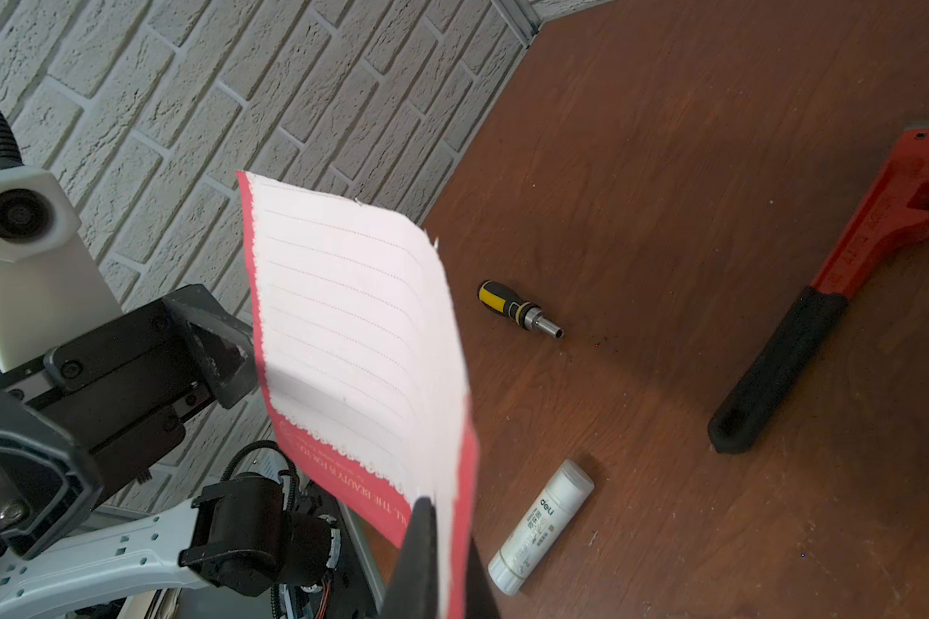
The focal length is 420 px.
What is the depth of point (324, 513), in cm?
48.5
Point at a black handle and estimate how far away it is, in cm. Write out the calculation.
Location: (741, 418)
Opposite edges: (718, 451), (827, 293)
Span in pixels = √((827 - 718)² + (451 - 293)²) = 192 px
True span ≈ 10.9 cm
Depth = focal length × true span / span in pixels = 420 × 10.9 / 192 = 23.8 cm
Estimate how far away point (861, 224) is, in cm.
25.3
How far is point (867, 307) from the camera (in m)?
0.243
